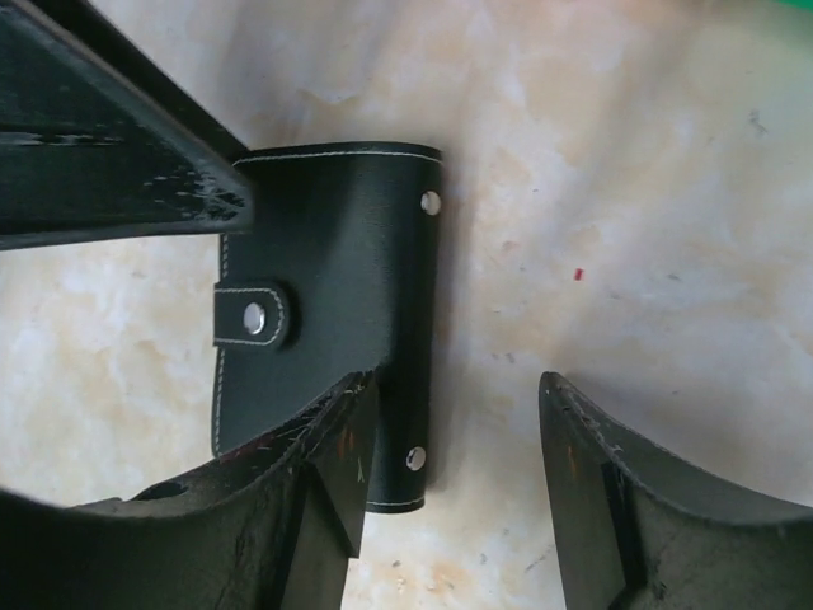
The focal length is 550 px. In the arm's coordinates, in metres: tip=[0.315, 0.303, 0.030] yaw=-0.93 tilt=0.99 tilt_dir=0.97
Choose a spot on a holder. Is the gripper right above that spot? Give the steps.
Holder: at (324, 273)
Going straight down, the gripper lands at: (477, 380)
Gap right in the image ≈ -0.039 m
Gap up in the image ≈ 0.031 m
Image right, in the arm's axes = (cos(yaw), sin(yaw)) = (cos(-0.93), sin(-0.93)) = (0.598, -0.802)
Image up, in the arm's axes = (-sin(yaw), cos(yaw)) = (0.802, 0.598)
Move = gap right × image right + gap up × image up = -0.039 × (0.598, -0.802) + 0.031 × (0.802, 0.598) = (0.002, 0.050) m
Goal = tip + move = (0.315, 0.303) + (0.002, 0.050) = (0.317, 0.353) m
Distance to move = √(0.002² + 0.050²) = 0.050 m
Lined up (within 0.02 m)? 0.050 ≥ 0.02, so no
